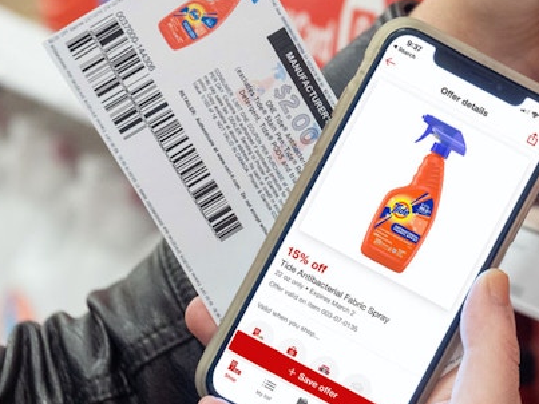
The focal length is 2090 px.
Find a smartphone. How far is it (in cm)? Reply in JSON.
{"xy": [385, 248], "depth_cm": 73.6}
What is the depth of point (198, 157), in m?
0.75
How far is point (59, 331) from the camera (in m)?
0.89
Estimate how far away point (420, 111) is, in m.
0.74
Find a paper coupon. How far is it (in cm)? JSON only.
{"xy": [202, 105], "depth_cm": 75.3}
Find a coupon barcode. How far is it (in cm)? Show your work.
Position in the image: (147, 111)
Edges: (86, 31), (236, 232)
Size in the image = sqrt((236 - 86)**2 + (232 - 31)**2) = 251 px
Actual size ~ 8.9 cm
Distance from the camera = focal length * actual size / size in the image = 2090 * 8.9 / 251 = 74.1 cm
